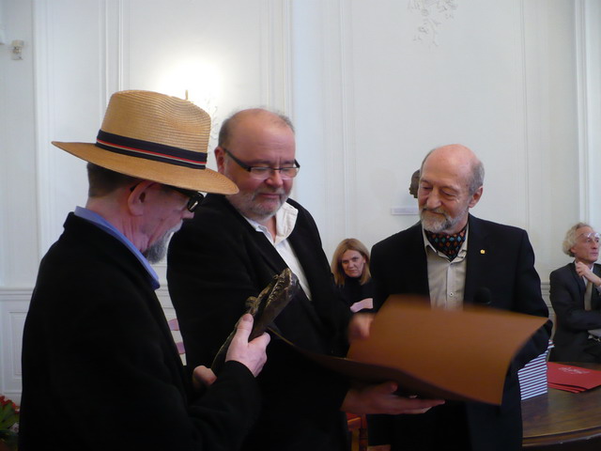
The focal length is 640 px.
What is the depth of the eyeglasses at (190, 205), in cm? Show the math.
Opposite edges: (133, 185), (197, 208)
True size ≈ 13.3 cm
Size in pixels = √((197 - 133)² + (208 - 185)²) = 68 px
Depth = focal length × true size / size in pixels = 640 × 13.3 / 68 = 125.2 cm
